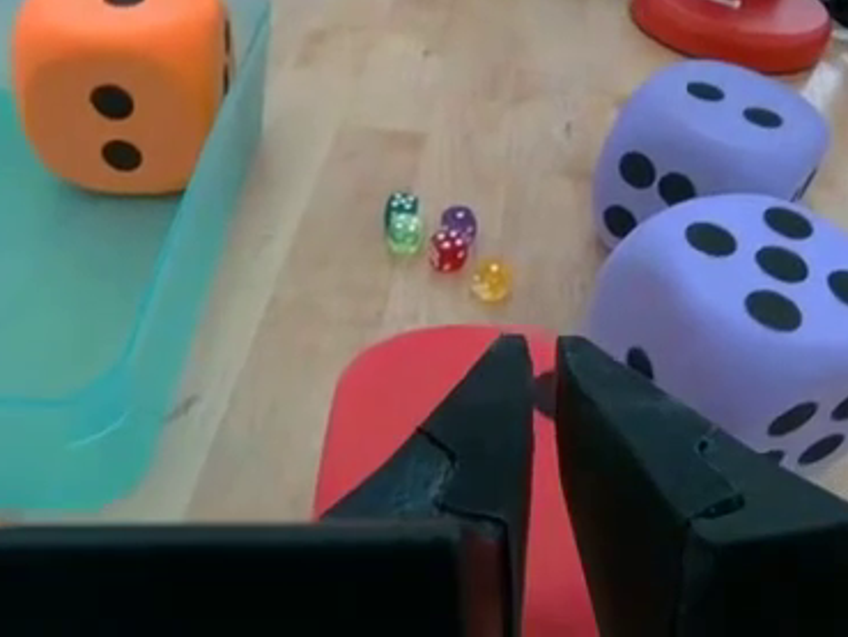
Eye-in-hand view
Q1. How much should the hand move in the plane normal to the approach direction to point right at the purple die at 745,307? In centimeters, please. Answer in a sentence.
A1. The alignment correction needed for the purple die at 745,307 in the gripper frame is 7.2 centimeters to the right and 4.3 centimeters down.

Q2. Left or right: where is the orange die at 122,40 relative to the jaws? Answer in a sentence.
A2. Compared with the jaws, the orange die at 122,40 is off to the left.

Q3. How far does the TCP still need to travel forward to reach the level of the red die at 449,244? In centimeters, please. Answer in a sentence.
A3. Ignoring sideways offset, the red die at 449,244 is ahead of the fingertips along the gripper's axis by 21.3 centimeters.

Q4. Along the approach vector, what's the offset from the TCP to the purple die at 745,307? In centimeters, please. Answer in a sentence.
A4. Along where the gripper points, the separation between its tips and the purple die at 745,307 is 10.6 centimeters.

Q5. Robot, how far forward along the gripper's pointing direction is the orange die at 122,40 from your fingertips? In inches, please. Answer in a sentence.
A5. Measured along the approach axis, the fingertips are short of the orange die at 122,40 by 8.1 inches.

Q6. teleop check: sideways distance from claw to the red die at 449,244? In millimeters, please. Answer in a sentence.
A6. The lateral move that lines the hand up with the red die at 449,244 is 21 millimeters to the left.

